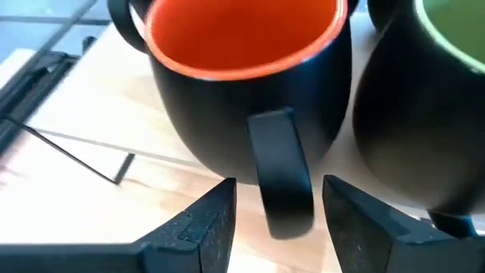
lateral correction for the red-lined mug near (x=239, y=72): 17 mm left.
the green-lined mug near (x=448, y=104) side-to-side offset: 57 mm right.
